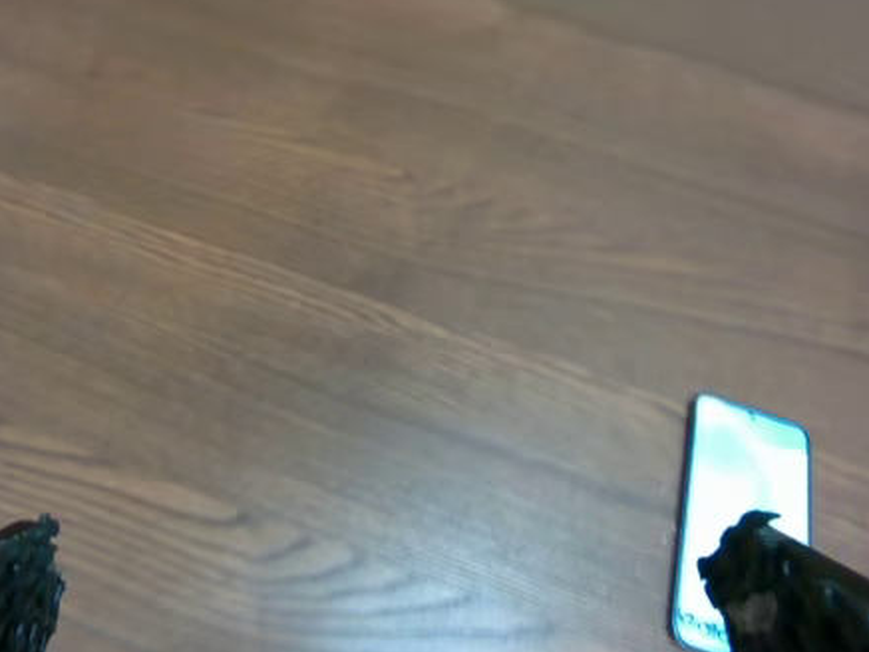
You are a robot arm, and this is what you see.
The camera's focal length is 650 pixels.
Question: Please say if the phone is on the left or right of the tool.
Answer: Right

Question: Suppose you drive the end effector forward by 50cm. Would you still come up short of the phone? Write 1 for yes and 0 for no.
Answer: 0

